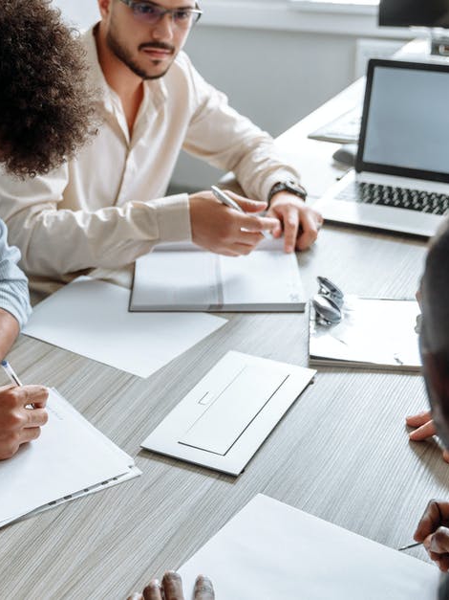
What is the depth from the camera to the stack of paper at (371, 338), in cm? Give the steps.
Opposite edges: (308, 327), (417, 336)
True size across the line of sight ~ 17.1 cm
Apparent size = sqrt((417 - 308)**2 + (336 - 327)**2) = 109 px
Focal length ~ 820 px
Distance from the camera = focal length * true size / apparent size = 820 * 17.1 / 109 = 128.6 cm
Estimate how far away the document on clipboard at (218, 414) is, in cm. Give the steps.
Opposite edges: (141, 447), (315, 371)
True size across the line of sight ~ 26.0 cm
Apparent size = sqrt((315 - 141)**2 + (447 - 371)**2) = 190 px
Distance from the camera = focal length * true size / apparent size = 820 * 26.0 / 190 = 112.2 cm
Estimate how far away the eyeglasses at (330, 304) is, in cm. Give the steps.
Opposite edges: (326, 277), (326, 326)
True size across the line of sight ~ 8.1 cm
Apparent size = 326 - 277 = 49 px
Distance from the camera = focal length * true size / apparent size = 820 * 8.1 / 49 = 135.6 cm
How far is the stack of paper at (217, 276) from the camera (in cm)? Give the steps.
Opposite edges: (132, 275), (301, 276)
True size across the line of sight ~ 30.3 cm
Apparent size = sqrt((301 - 132)**2 + (276 - 275)**2) = 169 px
Distance from the camera = focal length * true size / apparent size = 820 * 30.3 / 169 = 147.0 cm
